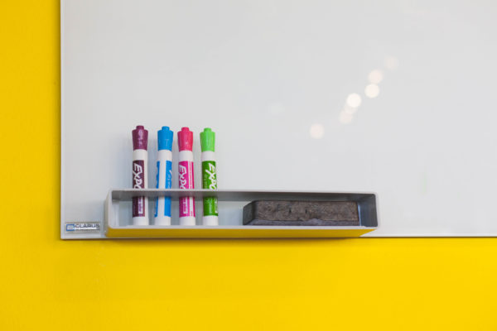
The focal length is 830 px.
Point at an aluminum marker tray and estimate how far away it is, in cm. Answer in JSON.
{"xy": [235, 216], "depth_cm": 107.2}
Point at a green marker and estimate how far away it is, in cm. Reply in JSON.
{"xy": [209, 176], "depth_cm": 103.0}
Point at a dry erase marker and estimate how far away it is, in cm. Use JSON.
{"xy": [140, 175], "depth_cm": 102.1}
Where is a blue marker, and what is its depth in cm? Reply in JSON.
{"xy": [164, 175], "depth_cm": 102.8}
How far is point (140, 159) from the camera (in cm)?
102.6
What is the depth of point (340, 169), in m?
1.119
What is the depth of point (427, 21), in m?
1.195
